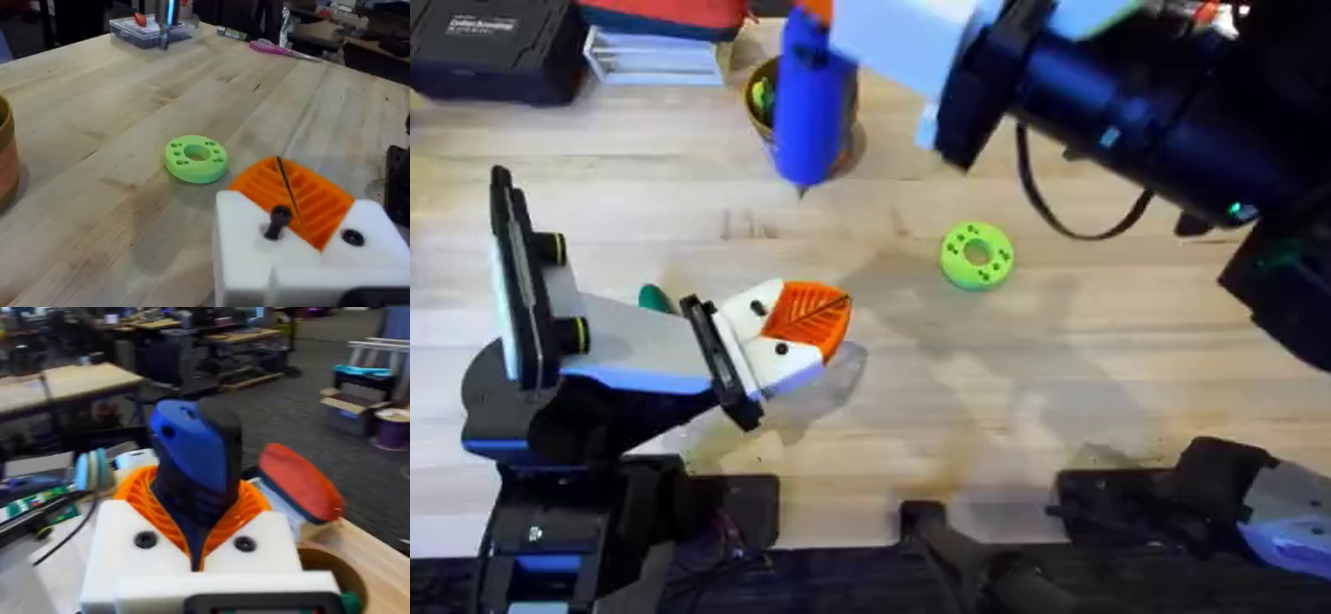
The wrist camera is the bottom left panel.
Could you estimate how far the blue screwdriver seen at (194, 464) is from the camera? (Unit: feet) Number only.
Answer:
0.5
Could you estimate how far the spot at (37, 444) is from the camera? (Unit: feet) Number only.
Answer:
8.0
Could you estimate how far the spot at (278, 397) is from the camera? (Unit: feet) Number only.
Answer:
13.8
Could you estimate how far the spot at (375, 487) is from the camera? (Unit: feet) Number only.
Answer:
8.0
